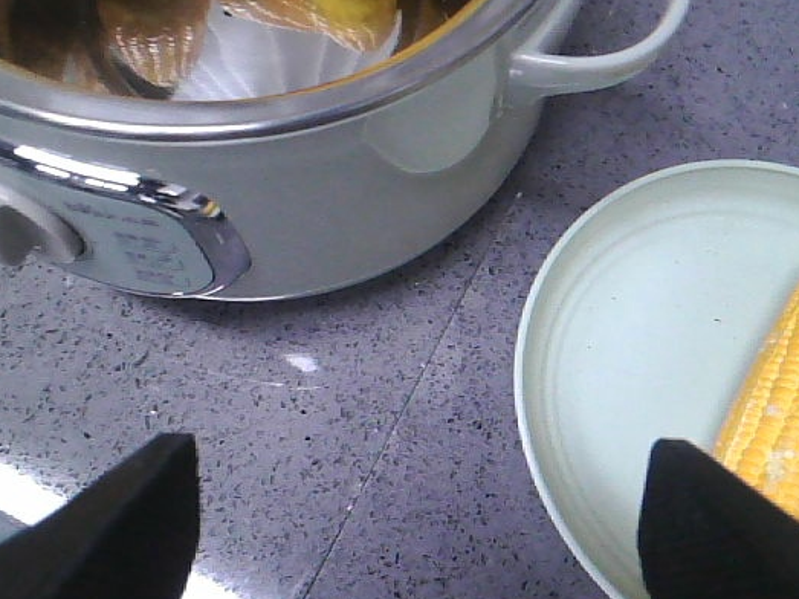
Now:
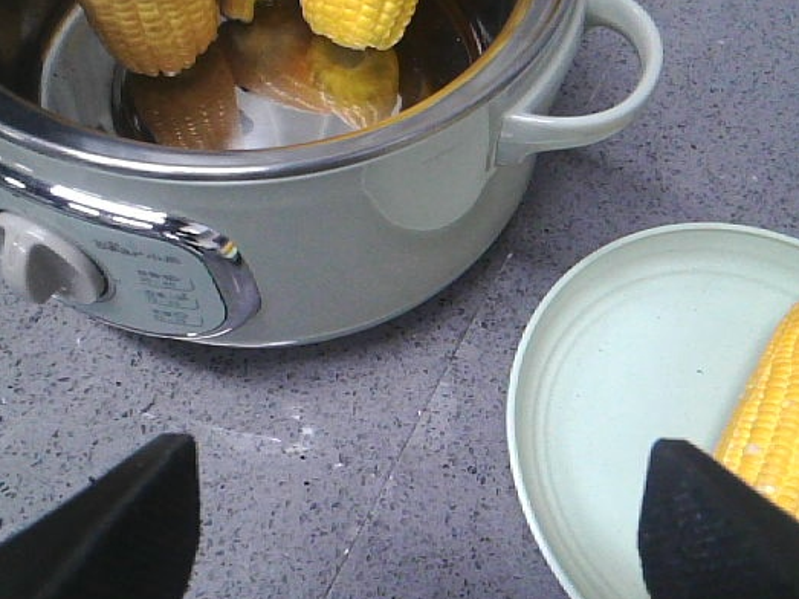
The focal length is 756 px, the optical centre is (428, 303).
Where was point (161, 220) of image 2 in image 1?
[135, 182]
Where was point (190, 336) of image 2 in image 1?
[177, 295]
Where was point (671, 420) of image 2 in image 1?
[685, 374]
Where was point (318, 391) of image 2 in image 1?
[318, 343]
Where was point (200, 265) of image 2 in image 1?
[180, 227]
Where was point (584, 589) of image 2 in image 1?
[591, 549]
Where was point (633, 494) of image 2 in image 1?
[643, 449]
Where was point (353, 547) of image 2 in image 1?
[356, 504]
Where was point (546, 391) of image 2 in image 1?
[555, 344]
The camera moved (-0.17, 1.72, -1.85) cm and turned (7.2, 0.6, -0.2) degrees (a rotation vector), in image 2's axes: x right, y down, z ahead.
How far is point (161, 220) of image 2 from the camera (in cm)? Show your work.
In image 1: (135, 182)
Lens distortion: small
Without the rotation = (135, 182) rotated by (-7.2, -0.6, 0.2) degrees = (130, 277)
Parallax in y = 277 − 220 = 57 px
Pixels from centre = 277 − 303 = -26 px
Depth = (focal length × move down − pixels from centre × move ahead) / parallax = (756 × 1.72 − (-26) × (-1.85)) / 57 = (1300.32 − 48.1) / 57 = 1252.22 / 57 = 22.0 cm
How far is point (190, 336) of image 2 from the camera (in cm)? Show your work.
In image 1: (177, 295)
Lens distortion: small
Without the rotation = (177, 295) rotated by (-7.2, -0.6, 0.2) degrees = (166, 390)
Parallax in y = 390 − 336 = 54 px
Pixels from centre = 390 − 303 = 87 px
Depth = (focal length × move down − pixels from centre × move ahead) / parallax = (756 × 1.72 − 87 × (-1.85)) / 54 = (1300.32 − (-160.95)) / 54 = 1461.27 / 54 = 27.1 cm
